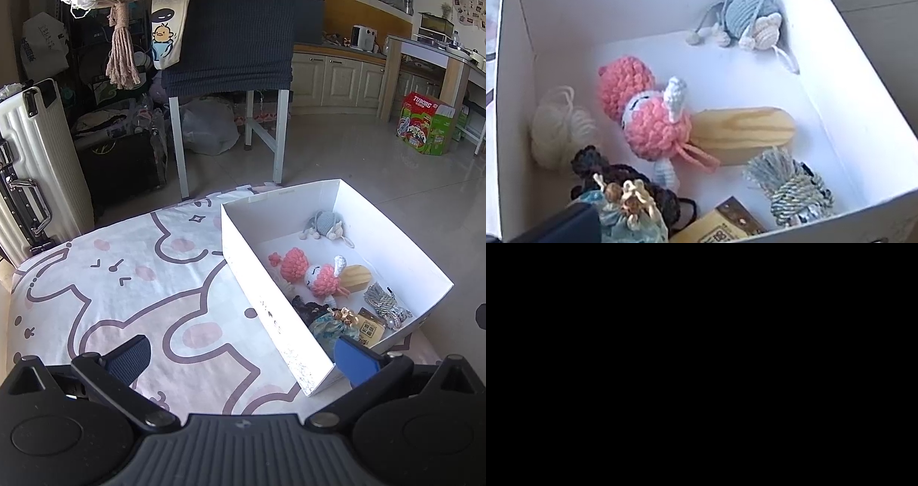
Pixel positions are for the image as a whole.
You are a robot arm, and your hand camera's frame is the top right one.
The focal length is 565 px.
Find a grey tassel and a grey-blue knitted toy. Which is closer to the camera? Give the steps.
Grey tassel: pixel (792, 187), depth ~ 40.9 cm
Grey-blue knitted toy: pixel (747, 13), depth ~ 54.5 cm
Depths: 40.9 < 54.5
Answer: grey tassel
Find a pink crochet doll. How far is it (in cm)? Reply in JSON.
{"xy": [653, 118], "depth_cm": 40.1}
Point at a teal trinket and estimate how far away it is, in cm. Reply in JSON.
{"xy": [630, 221], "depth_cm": 32.8}
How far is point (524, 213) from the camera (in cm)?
33.7
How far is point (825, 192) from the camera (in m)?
0.416
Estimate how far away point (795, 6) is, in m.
0.521
